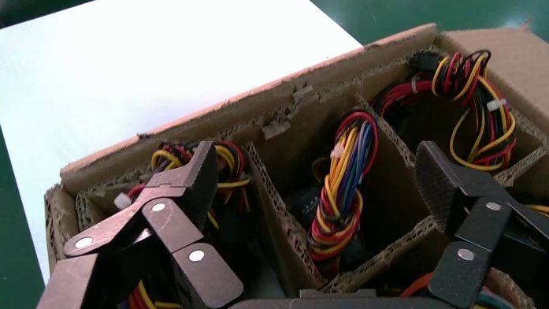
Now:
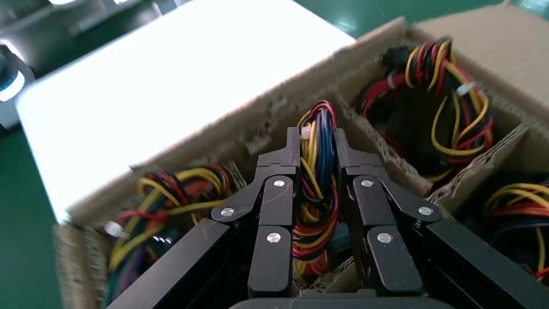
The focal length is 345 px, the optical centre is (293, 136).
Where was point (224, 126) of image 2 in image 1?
[243, 105]
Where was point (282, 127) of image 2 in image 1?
[302, 116]
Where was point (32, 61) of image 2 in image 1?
out of view
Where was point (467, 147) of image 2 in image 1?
[486, 162]
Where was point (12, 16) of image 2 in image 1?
out of view
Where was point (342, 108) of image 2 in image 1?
[362, 106]
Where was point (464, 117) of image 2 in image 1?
[488, 132]
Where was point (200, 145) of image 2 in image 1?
[216, 121]
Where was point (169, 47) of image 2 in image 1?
[161, 14]
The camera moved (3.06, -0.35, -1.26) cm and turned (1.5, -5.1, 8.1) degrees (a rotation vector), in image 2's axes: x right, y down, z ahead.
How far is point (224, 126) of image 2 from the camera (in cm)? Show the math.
In image 1: (243, 105)
Lens distortion: small
Without the rotation = (243, 105) rotated by (-1.5, 5.1, -8.1) degrees = (271, 119)
Shift in x = 271 - 224 = 47 px
Pixels from centre = 271 - 293 = -22 px
Depth = (focal length * move right - pixels from centre * move ahead) / shift = (345 * 3.06 - (-22) * (-1.26)) / 47 = (1055.7 - 27.72) / 47 = 1027.98 / 47 = 21.9 cm
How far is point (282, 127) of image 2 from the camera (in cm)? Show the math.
In image 1: (302, 116)
Lens distortion: small
Without the rotation = (302, 116) rotated by (-1.5, 5.1, -8.1) degrees = (330, 122)
Shift in x = 330 - 282 = 48 px
Pixels from centre = 330 - 293 = 37 px
Depth = (focal length * move right - pixels from centre * move ahead) / shift = (345 * 3.06 - 37 * (-1.26)) / 48 = (1055.7 - (-46.62)) / 48 = 1102.32 / 48 = 23.0 cm
